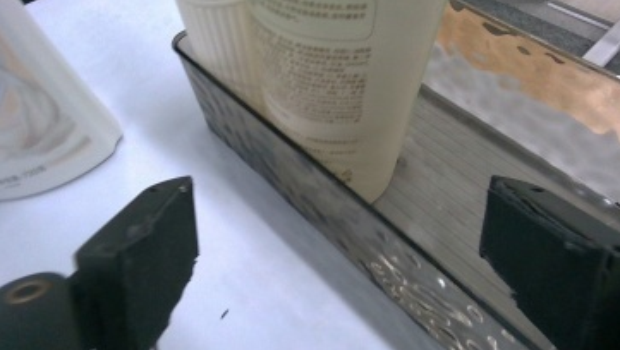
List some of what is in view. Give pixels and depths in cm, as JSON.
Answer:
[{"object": "white mat", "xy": [227, 311], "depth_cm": 21.0}]

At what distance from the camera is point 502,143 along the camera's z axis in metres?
0.265

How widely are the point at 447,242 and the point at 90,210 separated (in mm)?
232

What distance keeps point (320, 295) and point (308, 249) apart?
2.9 centimetres

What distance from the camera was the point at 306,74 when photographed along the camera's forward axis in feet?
0.454

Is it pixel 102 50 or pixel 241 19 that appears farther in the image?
pixel 102 50

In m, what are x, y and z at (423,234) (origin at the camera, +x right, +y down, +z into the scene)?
(0.070, 0.037, 0.231)

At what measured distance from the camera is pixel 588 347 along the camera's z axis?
67 millimetres

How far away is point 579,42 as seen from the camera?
4.117 ft

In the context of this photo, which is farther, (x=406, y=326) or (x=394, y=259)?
(x=406, y=326)

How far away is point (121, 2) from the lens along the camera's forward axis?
0.370 meters

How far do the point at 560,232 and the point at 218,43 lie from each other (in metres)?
0.170

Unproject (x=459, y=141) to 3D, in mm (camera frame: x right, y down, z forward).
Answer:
(107, -24, 268)

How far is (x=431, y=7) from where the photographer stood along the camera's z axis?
123 mm

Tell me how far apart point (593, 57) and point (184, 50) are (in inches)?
55.03

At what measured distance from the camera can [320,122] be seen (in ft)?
0.522

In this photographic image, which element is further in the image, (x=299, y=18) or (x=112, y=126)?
(x=112, y=126)

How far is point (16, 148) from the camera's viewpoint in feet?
0.717
